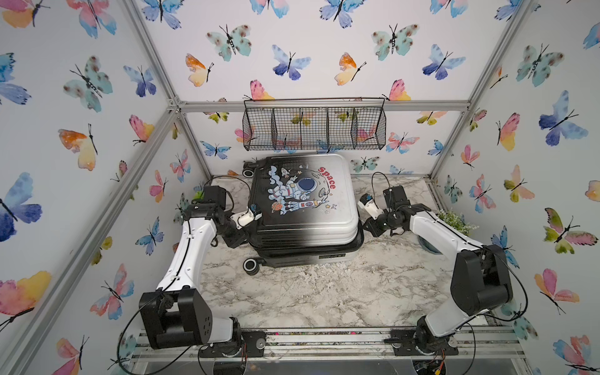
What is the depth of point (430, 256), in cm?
94.6
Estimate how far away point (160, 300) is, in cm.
43.1
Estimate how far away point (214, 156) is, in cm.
117.1
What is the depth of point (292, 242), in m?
0.809
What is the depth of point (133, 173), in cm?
69.2
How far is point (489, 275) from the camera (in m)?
0.512
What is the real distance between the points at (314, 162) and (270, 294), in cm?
53.7
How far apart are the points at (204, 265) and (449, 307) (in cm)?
82.6
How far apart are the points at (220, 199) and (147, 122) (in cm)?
44.1
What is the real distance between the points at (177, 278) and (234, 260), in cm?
52.0
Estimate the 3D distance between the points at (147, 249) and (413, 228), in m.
0.876
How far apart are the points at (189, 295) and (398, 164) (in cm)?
109.2
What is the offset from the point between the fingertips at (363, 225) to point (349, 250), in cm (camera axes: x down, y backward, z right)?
8.1, 6.0, -6.5
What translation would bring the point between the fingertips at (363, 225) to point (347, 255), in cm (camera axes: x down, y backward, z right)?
10.5, 4.3, -6.9
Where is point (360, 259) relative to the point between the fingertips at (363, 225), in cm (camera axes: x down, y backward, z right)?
13.9, -2.5, -0.9
